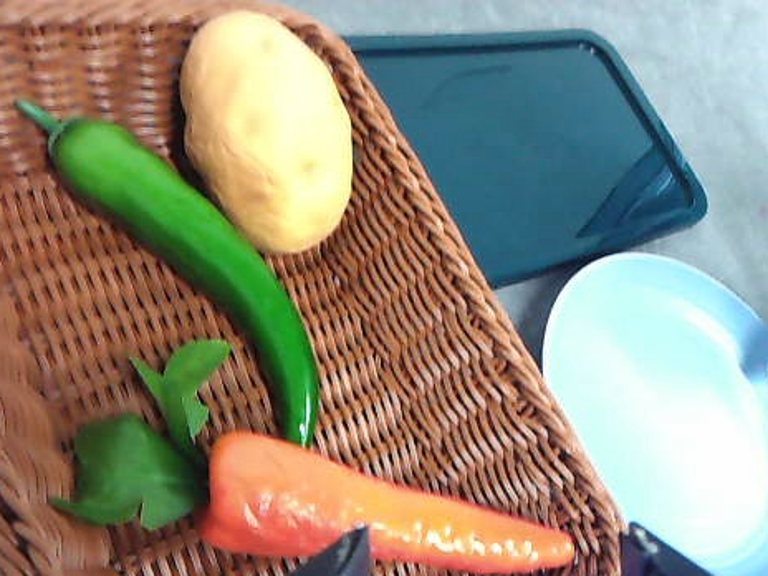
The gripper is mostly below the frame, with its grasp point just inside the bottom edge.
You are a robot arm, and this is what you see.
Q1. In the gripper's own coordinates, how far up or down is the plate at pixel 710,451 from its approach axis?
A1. The gripper's vertical error to the plate at pixel 710,451, expressed in its own frame, is 10.8 centimeters down.

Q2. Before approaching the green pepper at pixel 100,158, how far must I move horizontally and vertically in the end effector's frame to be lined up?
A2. The in-plane displacement from the gripper axis to the green pepper at pixel 100,158 amounts to 14.8 centimeters to the left and 5.7 centimeters up.

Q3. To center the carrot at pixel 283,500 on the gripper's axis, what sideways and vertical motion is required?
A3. Aligning the claw with the carrot at pixel 283,500 in the gripper's frame takes 7.2 centimeters to the left and 5.0 centimeters down.

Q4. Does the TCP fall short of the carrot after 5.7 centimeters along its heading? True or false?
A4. true

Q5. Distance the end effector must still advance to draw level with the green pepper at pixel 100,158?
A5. The along-axis distance from the fingertips to the green pepper works out to 18.0 centimeters.

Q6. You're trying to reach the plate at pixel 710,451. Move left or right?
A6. In this image, the plate at pixel 710,451 sits on the gripper's right.

